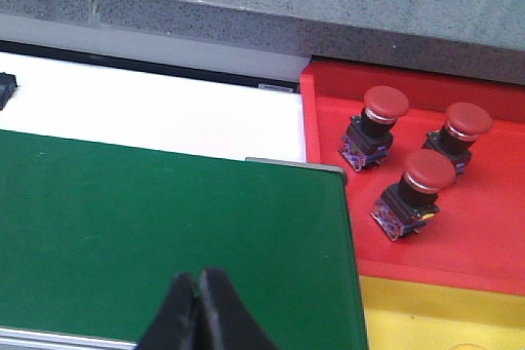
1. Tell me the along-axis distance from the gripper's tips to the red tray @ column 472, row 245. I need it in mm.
285 mm
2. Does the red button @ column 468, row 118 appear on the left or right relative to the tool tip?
Right
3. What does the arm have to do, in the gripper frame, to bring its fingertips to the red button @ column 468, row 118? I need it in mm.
Right: 222 mm, down: 35 mm, forward: 316 mm
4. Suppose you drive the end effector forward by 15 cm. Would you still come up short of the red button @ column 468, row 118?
Yes
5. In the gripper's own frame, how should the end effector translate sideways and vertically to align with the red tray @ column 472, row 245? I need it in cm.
Right: 22.9 cm, down: 13.7 cm
